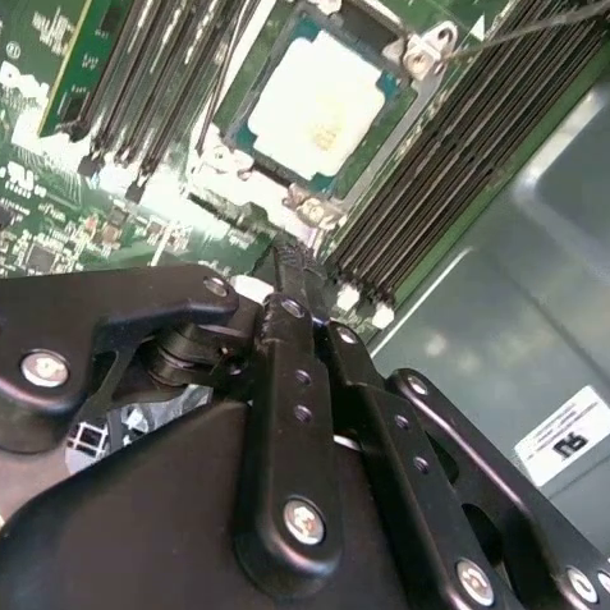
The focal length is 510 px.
In reality, the cpu is 43 mm wide.
The cpu has a depth from the camera of 195 mm.
